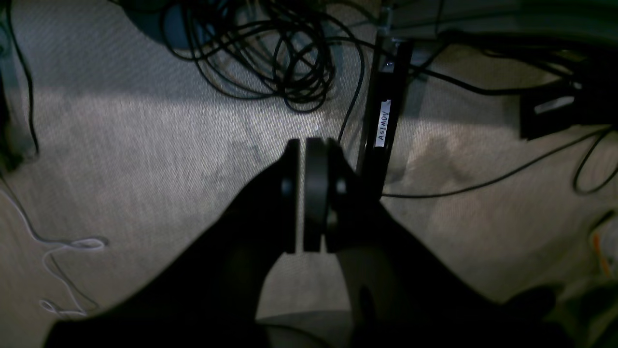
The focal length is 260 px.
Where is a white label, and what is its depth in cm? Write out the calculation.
Location: (385, 110)
Endpoints: (379, 146), (386, 101)
Apparent span = √((386 − 379)² + (146 − 101)²) = 46 px
True span ≈ 10.7 cm
Depth = focal length × true span ÷ apparent span = 260 × 10.7 ÷ 46 = 60.5 cm
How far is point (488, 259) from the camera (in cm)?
88.9
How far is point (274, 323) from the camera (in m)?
1.053
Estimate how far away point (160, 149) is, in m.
0.724
